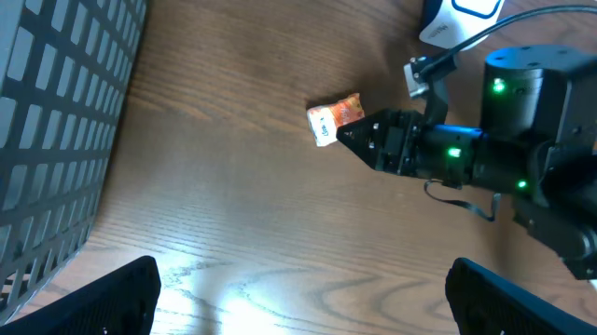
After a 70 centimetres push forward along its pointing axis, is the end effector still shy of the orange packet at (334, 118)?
no
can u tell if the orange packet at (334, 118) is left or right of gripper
right
